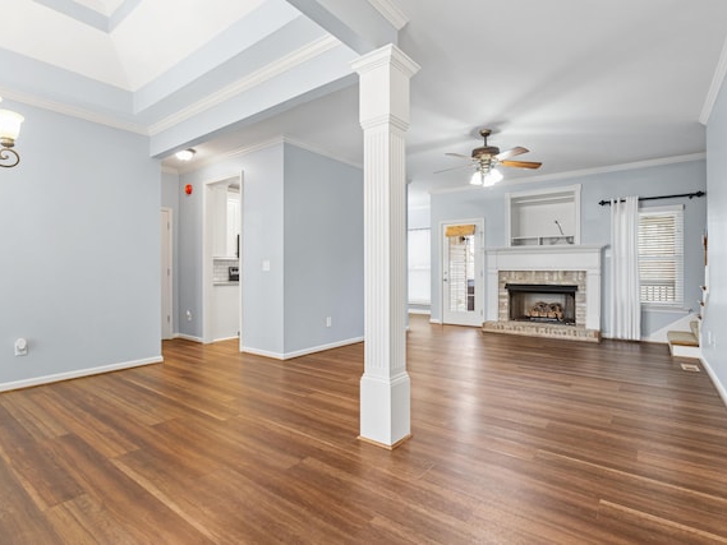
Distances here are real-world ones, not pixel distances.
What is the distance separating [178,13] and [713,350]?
18.6ft

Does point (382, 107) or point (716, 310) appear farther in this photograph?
point (716, 310)

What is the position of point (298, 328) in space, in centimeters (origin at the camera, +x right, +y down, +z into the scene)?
(-83, 71, 480)

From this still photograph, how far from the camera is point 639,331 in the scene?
5771mm

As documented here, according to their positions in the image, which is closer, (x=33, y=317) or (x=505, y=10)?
(x=505, y=10)

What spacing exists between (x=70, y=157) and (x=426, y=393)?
4246 mm

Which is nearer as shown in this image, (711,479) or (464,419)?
(711,479)

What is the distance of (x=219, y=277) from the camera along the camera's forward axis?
6039 millimetres

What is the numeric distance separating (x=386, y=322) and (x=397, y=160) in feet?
3.43

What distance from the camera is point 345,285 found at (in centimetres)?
554

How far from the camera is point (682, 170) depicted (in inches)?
218

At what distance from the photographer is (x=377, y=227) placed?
241 centimetres

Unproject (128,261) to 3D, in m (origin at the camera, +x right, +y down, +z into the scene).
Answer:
(-2.70, -0.13, 4.33)

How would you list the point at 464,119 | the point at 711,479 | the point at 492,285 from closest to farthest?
the point at 711,479, the point at 464,119, the point at 492,285

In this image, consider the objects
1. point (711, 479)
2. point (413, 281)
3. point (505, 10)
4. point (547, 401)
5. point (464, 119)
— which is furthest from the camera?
point (413, 281)

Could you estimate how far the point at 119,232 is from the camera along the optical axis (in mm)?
4252

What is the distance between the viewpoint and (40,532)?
1.57 meters

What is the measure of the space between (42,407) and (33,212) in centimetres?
187

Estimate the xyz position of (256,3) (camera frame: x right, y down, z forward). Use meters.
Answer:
(-0.76, -1.91, 2.68)

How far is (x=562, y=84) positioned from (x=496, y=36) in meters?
1.08

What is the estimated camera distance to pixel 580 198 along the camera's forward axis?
6.30 m

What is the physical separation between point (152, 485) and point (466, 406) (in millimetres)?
2209

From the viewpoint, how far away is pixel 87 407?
3014mm
